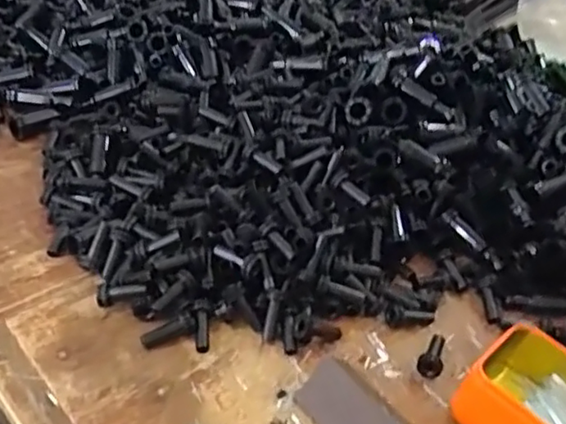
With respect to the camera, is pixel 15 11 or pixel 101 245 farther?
pixel 15 11

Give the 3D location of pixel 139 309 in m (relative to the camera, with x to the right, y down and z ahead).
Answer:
(-0.104, 0.071, 0.450)

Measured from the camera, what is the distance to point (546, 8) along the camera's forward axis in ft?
2.633

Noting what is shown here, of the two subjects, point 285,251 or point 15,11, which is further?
point 15,11

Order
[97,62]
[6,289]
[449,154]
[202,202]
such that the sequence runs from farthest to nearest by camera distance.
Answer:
[97,62]
[449,154]
[202,202]
[6,289]

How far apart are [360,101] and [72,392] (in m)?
0.343

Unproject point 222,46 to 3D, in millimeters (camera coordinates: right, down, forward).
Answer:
(-63, -170, 642)

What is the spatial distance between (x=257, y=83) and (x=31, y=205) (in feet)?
0.755

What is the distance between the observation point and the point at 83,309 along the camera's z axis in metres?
0.455

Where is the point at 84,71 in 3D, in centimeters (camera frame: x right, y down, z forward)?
(-19.8, -14.0, 61.7)

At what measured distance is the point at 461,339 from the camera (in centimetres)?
49.3

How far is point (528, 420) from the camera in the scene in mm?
407

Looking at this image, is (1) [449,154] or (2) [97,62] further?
(2) [97,62]

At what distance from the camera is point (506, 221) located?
554mm

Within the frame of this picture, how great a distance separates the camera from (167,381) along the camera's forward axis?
425mm

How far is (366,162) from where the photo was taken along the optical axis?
549mm

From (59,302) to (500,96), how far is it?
17.73 inches

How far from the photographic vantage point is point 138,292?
455 millimetres

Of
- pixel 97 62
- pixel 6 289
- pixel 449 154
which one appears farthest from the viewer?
pixel 97 62

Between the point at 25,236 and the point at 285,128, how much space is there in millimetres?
235

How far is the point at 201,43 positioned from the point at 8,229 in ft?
0.886

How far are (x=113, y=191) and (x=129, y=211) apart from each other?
33 mm

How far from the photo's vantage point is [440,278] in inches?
20.80
